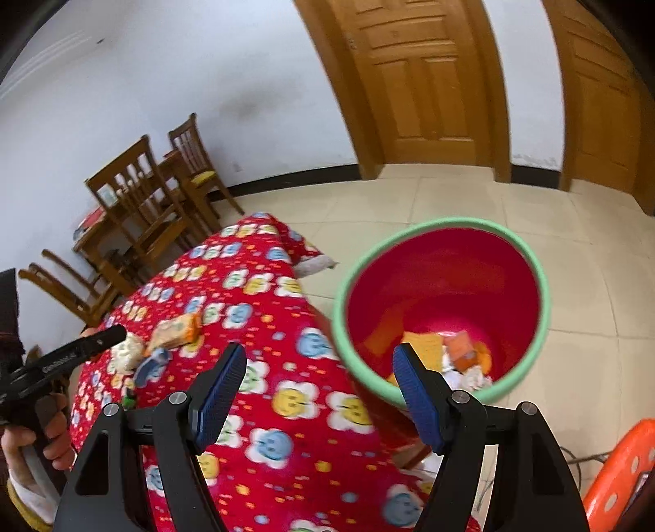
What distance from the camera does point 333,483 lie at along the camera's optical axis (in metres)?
0.132

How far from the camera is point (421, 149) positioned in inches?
57.07

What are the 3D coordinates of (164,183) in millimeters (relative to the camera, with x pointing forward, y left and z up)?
(1096, 846, 521)

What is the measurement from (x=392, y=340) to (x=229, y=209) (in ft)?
6.768

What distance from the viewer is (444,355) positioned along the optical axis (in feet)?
1.321

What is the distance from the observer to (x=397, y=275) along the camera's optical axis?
1.175 feet

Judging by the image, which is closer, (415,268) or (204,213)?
(415,268)

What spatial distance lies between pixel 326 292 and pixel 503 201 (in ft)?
3.473

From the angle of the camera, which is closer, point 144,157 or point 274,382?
point 274,382

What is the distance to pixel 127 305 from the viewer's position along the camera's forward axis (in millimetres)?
439

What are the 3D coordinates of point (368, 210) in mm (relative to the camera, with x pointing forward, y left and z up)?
(1360, -260, 387)

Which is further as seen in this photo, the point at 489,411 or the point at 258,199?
the point at 258,199

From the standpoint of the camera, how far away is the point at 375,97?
1.305m

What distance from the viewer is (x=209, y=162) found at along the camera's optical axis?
5.144 feet

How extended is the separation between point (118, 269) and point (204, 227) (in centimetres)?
64.0

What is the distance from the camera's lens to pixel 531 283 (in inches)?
8.11

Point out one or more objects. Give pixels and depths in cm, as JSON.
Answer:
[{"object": "red bin", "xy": [442, 281], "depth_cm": 36.9}]

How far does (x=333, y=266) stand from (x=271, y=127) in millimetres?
1207
